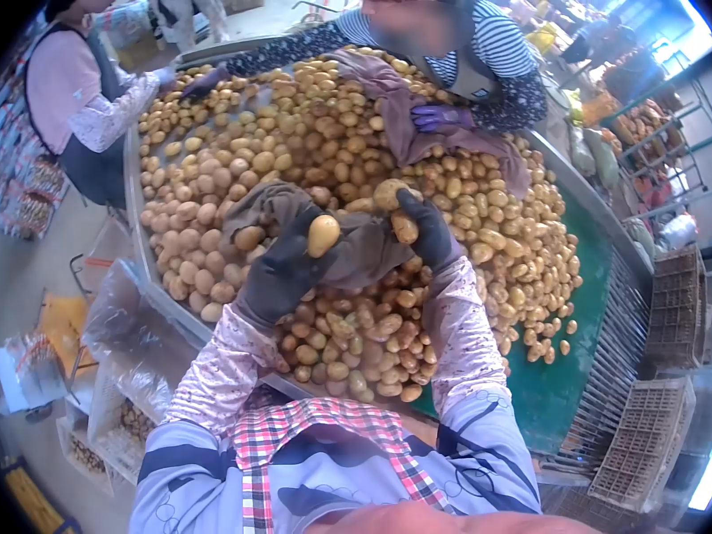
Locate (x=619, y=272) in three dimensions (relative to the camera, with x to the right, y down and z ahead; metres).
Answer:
(1.055, 0.016, 0.711)

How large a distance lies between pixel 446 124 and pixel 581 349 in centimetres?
80.9

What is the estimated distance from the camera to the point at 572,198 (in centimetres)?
70.8

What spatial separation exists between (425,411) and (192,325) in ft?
1.759

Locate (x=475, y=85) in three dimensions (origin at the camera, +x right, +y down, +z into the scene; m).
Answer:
(0.281, -0.439, 0.504)

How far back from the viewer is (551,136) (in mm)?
1837

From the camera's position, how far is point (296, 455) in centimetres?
22.2

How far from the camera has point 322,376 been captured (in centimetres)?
51.0

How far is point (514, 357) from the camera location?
0.622 metres

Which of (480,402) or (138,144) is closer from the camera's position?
(480,402)

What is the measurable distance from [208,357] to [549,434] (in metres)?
0.920

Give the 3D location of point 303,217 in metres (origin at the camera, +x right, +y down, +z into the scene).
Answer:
(-0.070, -0.065, 0.352)

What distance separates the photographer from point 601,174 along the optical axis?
155.9 centimetres

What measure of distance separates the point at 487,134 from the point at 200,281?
0.739m

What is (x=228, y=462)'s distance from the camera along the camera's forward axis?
19.3 cm

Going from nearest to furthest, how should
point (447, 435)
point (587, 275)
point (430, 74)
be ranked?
point (447, 435) → point (430, 74) → point (587, 275)

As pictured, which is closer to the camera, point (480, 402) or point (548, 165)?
point (480, 402)

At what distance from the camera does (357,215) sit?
522 mm

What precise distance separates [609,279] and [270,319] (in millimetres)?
1128

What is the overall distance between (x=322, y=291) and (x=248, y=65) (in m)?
0.622

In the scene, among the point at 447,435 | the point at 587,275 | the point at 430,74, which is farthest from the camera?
the point at 587,275

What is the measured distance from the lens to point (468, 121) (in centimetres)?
59.1
